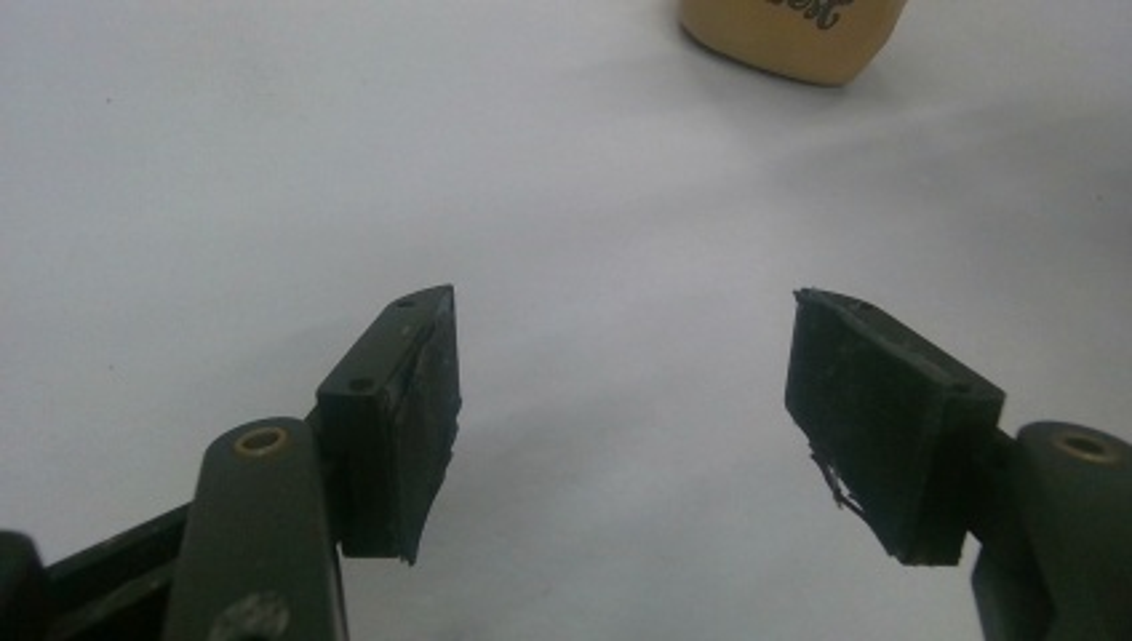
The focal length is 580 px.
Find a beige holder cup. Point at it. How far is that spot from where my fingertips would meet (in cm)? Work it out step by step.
Where the fingertips would meet: at (618, 353), depth ~ 11.2 cm
Beige holder cup: at (812, 41), depth ~ 20.2 cm
Forward = object depth - fingertip depth = 20.2 - 11.2 = 9.0 cm
Right of the fingertips ~ 7.7 cm
Down from the fingertips ~ -10.5 cm
Straight-line distance = sqrt(forward**2 + right**2 + down**2) = sqrt(9.0**2 + 7.7**2 + (-10.5)**2) = 15.8 cm
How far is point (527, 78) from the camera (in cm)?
19.8
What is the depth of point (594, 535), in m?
0.118
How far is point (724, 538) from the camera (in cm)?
12.2
